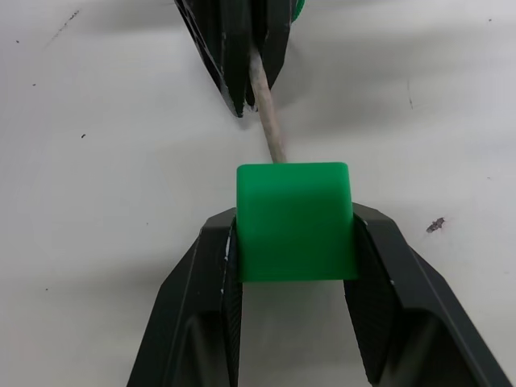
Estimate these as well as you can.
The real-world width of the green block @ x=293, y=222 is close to 2.8 cm.
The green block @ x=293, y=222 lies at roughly 7.7 cm from the camera.
